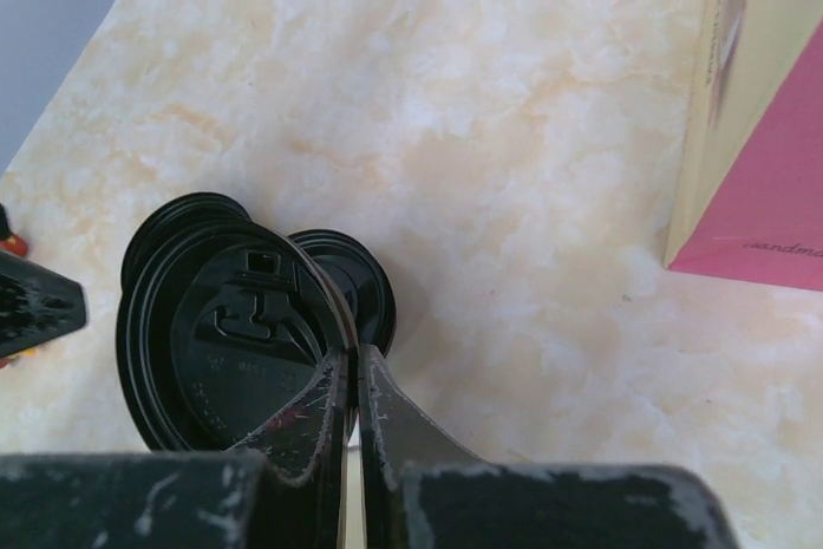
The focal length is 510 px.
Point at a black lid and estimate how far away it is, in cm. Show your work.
Position in the image: (337, 250)
Opposite edges: (321, 230), (392, 335)
Size in pixels = sqrt((392 - 321)^2 + (335 - 230)^2) = 127 px
Actual size ≈ 6.7 cm
Distance from the camera = focal length * actual size / size in pixels = 510 * 6.7 / 127 = 26.9 cm
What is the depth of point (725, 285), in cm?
23.5
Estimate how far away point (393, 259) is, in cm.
29.1
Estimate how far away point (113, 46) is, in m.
0.415
